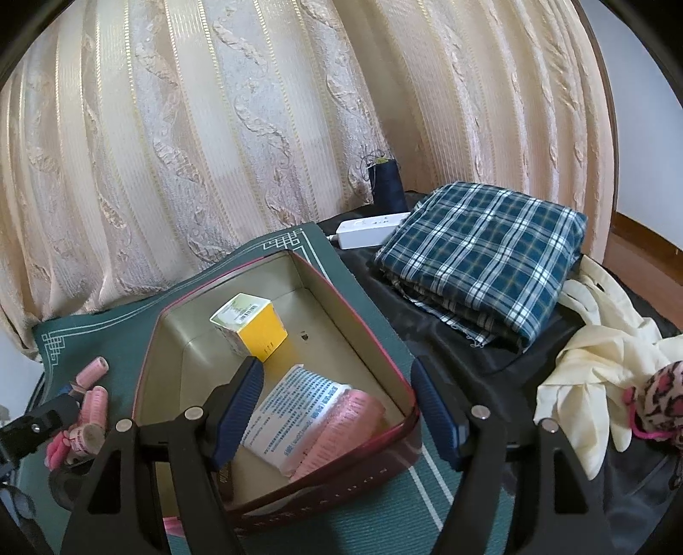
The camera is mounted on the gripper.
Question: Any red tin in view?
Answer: yes

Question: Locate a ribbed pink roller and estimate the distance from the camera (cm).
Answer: (342,423), 13.6 cm

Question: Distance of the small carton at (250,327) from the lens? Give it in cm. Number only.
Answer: 21.3

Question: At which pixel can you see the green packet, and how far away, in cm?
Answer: not in this picture

